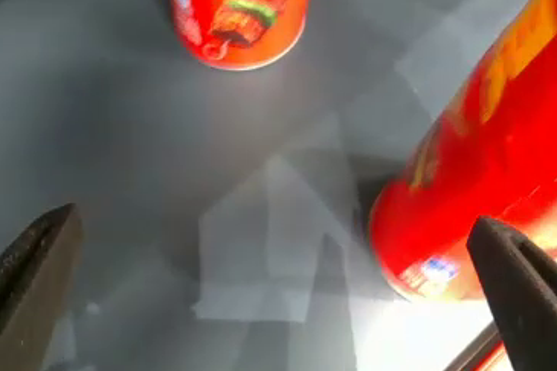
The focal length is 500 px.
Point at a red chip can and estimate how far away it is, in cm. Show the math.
Position in the image: (240, 11)
Edges: (174, 22), (304, 22)
Span in pixels = 304 - 174 = 130 px
True span ≈ 6.3 cm
Distance from the camera = focal length × true span / span in pixels = 500 × 6.3 / 130 = 24.2 cm
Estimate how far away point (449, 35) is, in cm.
25.8
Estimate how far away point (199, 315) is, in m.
0.218
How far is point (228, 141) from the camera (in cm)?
24.2
